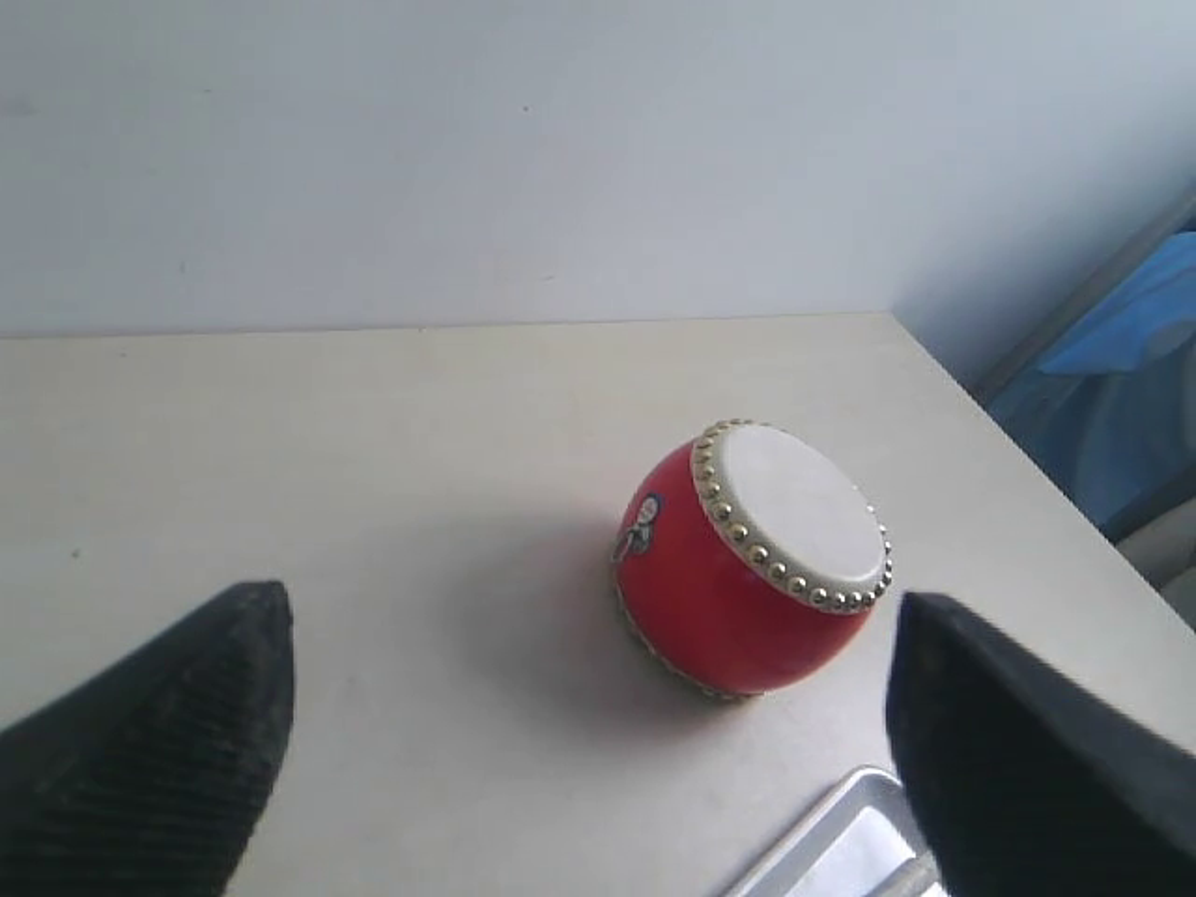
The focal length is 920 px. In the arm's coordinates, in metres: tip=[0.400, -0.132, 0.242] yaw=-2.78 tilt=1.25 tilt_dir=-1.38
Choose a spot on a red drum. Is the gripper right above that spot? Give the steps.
Red drum: at (759, 561)
Going straight down, the gripper lands: below the picture
Offset right in the picture ≈ 0.180 m
Offset up in the picture ≈ 0.209 m
Picture right, in the arm's axes = (cos(yaw), sin(yaw)) = (cos(-2.78), sin(-2.78)) = (-0.935, -0.354)
Picture up, in the arm's axes = (-sin(yaw), cos(yaw)) = (0.354, -0.935)
Move = offset right × picture right + offset up × picture up = 0.180 × (-0.935, -0.354) + 0.209 × (0.354, -0.935) = (-0.094, -0.259) m
Target = tip + move = (0.400, -0.132) + (-0.094, -0.259) = (0.306, -0.391) m
Length of the move = √((-0.094)² + (-0.259)²) = 0.276 m
Lined up (within 0.02 m)? 0.276 ≥ 0.02, so no
